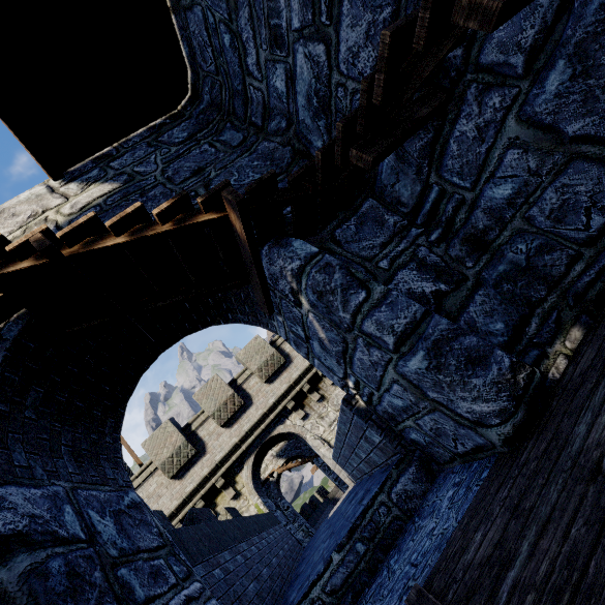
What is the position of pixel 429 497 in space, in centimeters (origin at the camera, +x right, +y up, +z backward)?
(146, -224, -374)

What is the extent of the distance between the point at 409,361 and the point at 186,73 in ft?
17.1

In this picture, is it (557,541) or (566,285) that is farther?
(566,285)

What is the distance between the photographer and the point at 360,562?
366 centimetres

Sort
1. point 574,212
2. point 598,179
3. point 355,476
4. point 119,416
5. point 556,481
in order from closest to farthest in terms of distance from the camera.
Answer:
1. point 556,481
2. point 598,179
3. point 574,212
4. point 119,416
5. point 355,476

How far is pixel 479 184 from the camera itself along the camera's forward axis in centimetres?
303

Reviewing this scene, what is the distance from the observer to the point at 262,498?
502 inches

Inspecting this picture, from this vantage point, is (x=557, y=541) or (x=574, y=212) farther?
(x=574, y=212)

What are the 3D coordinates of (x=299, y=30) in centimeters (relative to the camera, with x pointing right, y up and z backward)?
(-3, 265, -328)

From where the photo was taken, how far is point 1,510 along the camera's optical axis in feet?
7.59

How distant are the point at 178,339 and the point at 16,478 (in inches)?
112

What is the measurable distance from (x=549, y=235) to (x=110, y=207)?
4727 millimetres

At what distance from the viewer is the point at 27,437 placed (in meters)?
3.06

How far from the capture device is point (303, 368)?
14.8m

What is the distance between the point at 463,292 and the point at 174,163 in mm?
3938

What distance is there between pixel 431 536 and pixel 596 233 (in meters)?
2.90

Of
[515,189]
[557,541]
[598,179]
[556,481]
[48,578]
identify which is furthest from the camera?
[515,189]

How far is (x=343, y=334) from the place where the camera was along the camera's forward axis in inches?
132

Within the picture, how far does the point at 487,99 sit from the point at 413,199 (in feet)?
3.75

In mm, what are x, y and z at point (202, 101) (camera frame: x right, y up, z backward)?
(-1509, 3021, -5052)

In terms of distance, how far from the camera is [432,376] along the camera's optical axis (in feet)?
8.78

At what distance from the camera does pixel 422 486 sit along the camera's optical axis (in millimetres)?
4001

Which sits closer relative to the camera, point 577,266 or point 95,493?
point 577,266
